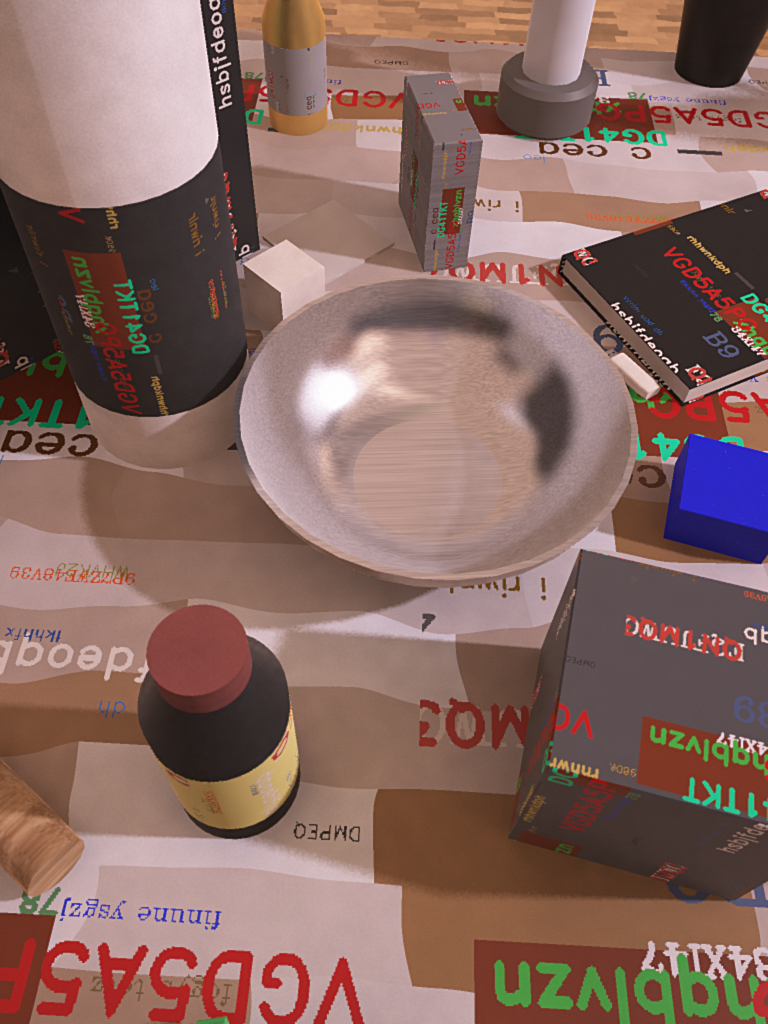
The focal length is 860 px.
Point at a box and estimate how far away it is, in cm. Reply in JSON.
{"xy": [651, 728], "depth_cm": 28.1}
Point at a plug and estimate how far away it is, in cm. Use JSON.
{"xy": [634, 375], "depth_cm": 48.1}
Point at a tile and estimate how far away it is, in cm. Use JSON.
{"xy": [332, 239], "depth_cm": 55.0}
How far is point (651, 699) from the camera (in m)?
0.287
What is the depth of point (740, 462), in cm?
42.2
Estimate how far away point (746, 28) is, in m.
0.632
